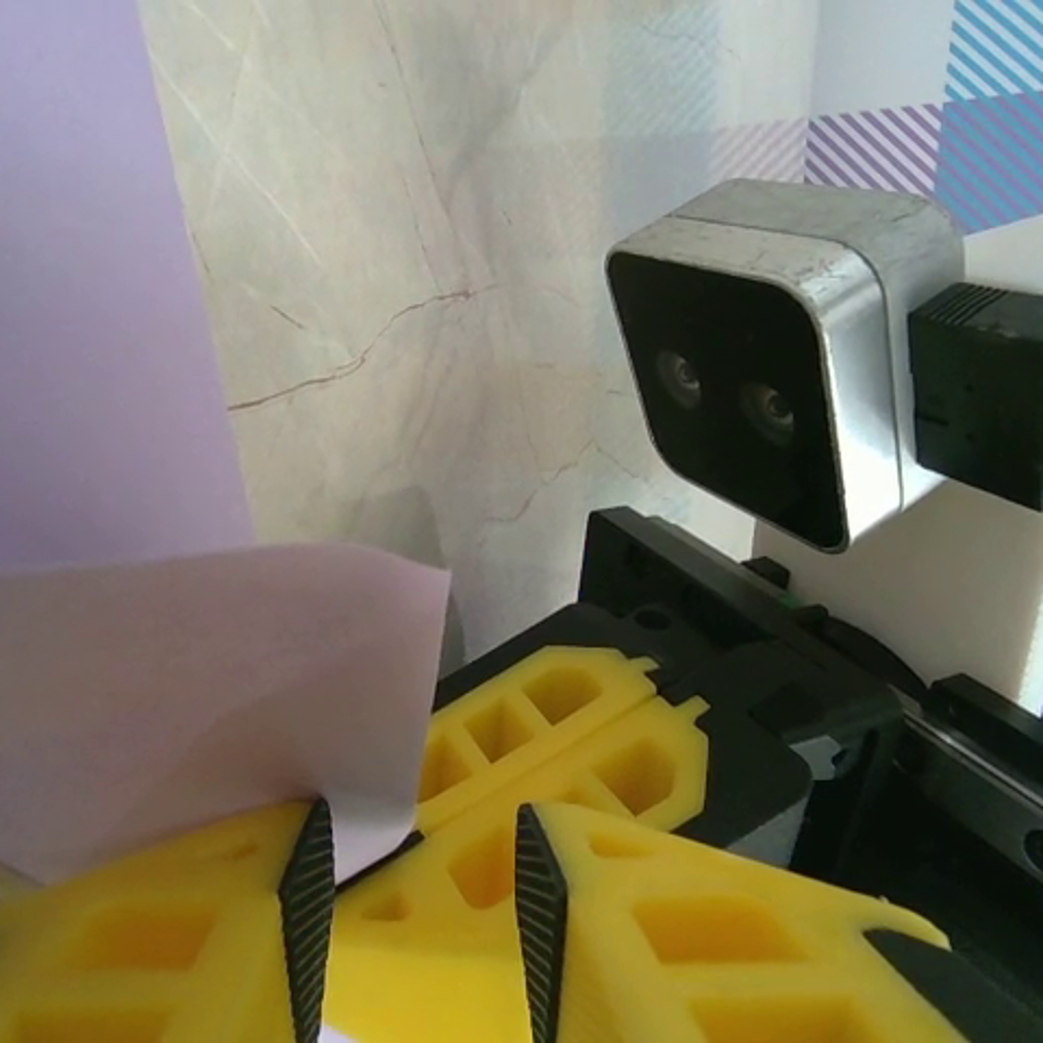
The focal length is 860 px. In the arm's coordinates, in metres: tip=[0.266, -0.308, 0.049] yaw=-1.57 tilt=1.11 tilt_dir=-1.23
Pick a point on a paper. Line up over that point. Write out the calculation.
Paper: at (77, 715)
Spot straight below the gripper: (250, 800)
Error right in the picture: about -0.018 m
Error up in the picture: about 0.016 m
Picture right, in the arm's axes = (cos(yaw), sin(yaw)) = (cos(-1.57), sin(-1.57)) = (0.001, -1.000)
Picture up, in the arm's axes = (-sin(yaw), cos(yaw)) = (1.000, 0.001)
Move = error right * picture right + error up * picture up = -0.018 * (0.001, -1.000) + 0.016 * (1.000, 0.001) = (0.016, 0.018) m
Goal = tip + move = (0.266, -0.308) + (0.016, 0.018) = (0.282, -0.290) m
Distance to move = sqrt(0.016^2 + 0.018^2) = 0.024 m
Already lined up (within 0.02 m)? 0.024 >= 0.02, so no
